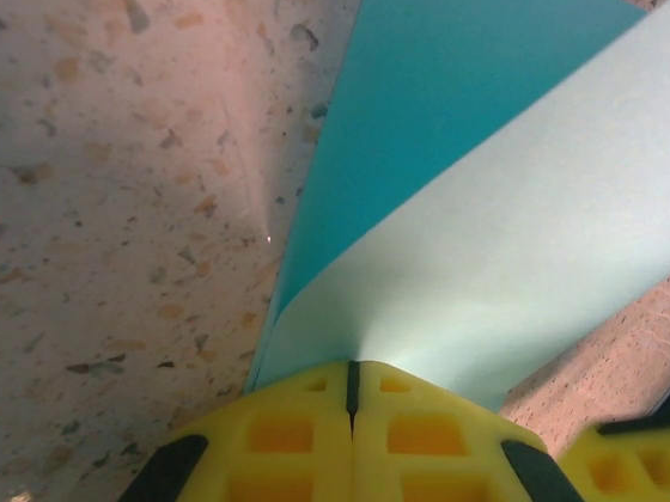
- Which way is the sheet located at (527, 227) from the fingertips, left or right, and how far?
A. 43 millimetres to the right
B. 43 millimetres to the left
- A
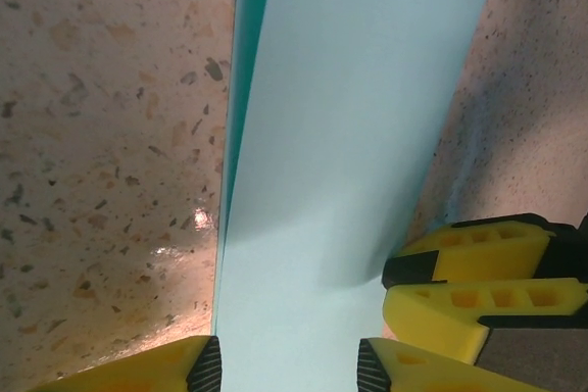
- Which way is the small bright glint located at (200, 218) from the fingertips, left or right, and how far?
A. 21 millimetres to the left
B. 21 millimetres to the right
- A
